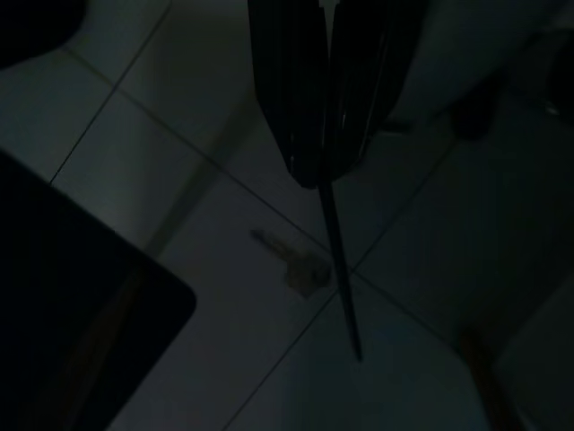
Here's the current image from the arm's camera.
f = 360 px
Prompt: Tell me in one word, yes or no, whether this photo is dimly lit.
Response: Yes

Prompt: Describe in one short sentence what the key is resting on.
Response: The key is lying on the tiled floor.

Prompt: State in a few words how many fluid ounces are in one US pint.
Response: 16 fluid ounces

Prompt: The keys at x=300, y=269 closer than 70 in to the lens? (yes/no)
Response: yes

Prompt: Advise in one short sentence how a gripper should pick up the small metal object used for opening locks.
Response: Pinch it gently by its wide head and lift it straight up.

